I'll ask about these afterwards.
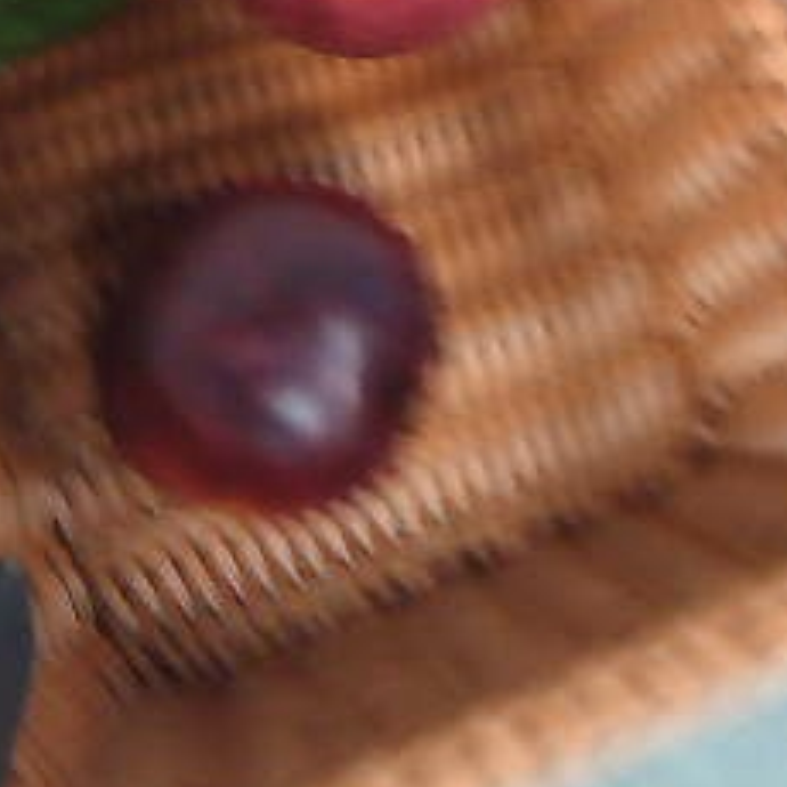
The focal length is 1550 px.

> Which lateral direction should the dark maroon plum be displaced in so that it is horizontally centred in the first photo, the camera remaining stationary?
right
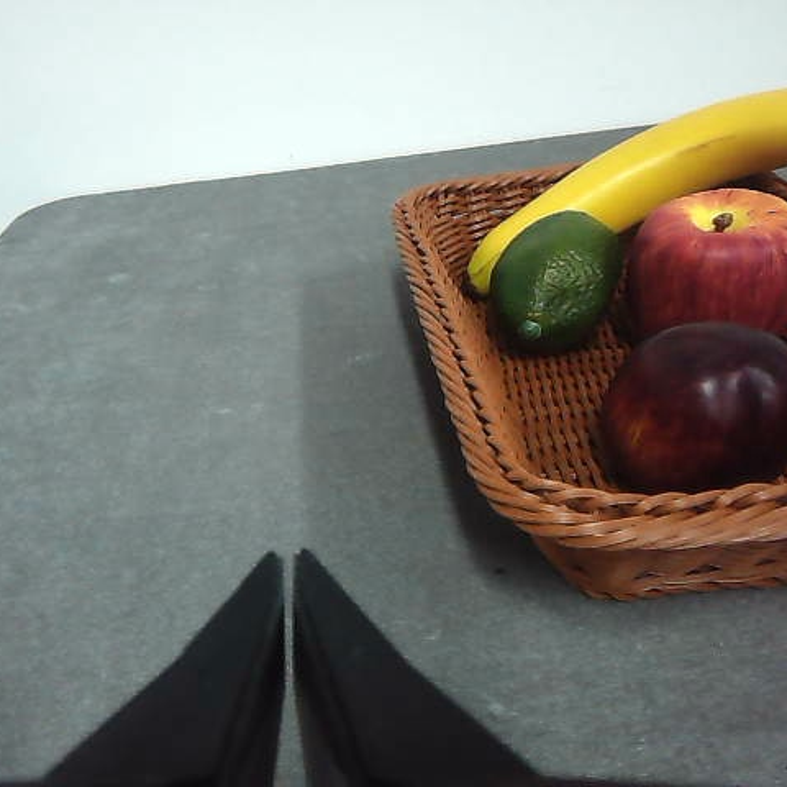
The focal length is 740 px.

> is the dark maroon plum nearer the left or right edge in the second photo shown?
right
